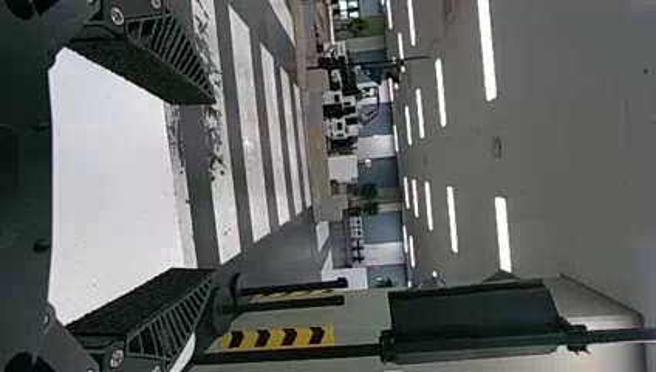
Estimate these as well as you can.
Which of these two is further from the camera: pixel (277, 183), pixel (297, 22)?
pixel (297, 22)
What's the camera depth reading for pixel (372, 239)? [feet]
47.1
What's the camera depth reading for pixel (183, 186)? [feet]
6.8
Camera-wise, pixel (611, 330) or pixel (280, 189), which is closer?
pixel (611, 330)
how far away is pixel (214, 256) from the camera in this shot
[feet]
7.8
Estimate the distance that separates pixel (297, 22) and pixel (280, 189). [feet]
12.6
